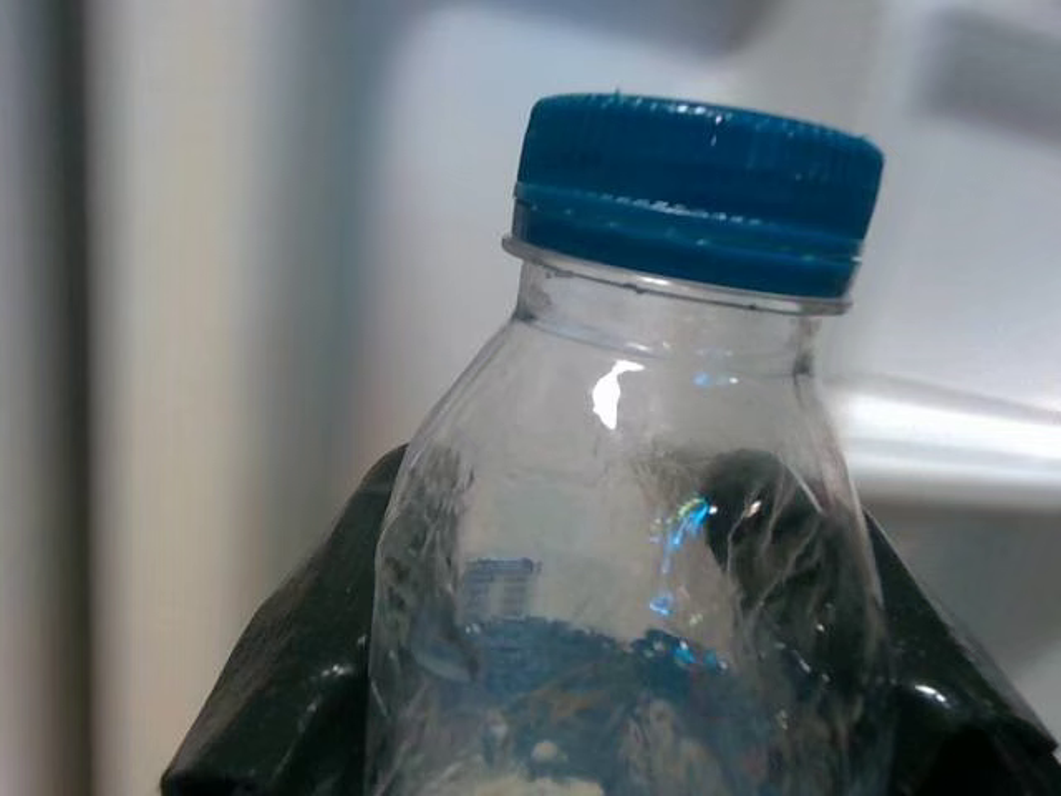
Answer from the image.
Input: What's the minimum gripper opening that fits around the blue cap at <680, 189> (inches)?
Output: Close to 0.6 inches.
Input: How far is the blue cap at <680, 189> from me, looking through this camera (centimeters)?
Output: Somewhere near 5.8 centimeters.
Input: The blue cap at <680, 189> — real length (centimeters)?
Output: Maybe 3.3 centimeters.
